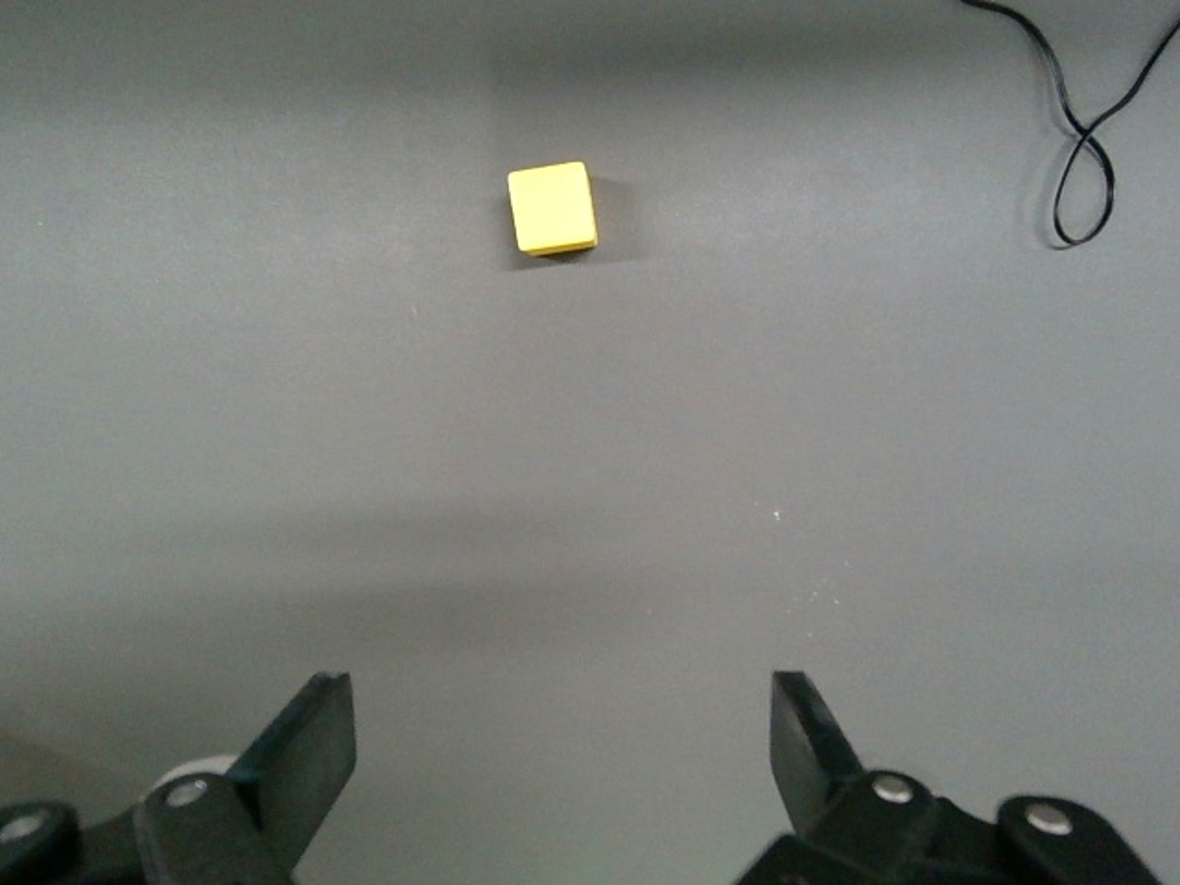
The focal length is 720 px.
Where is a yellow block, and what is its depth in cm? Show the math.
Pixel: (550, 194)
Edges: (546, 166), (559, 251)
Apparent size = sqrt((559 - 546)**2 + (251 - 166)**2) = 86 px
True size ~ 5.4 cm
Depth = focal length * true size / apparent size = 720 * 5.4 / 86 = 45.2 cm
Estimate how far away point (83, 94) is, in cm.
50.4
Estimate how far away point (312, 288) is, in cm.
52.3
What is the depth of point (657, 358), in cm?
52.1
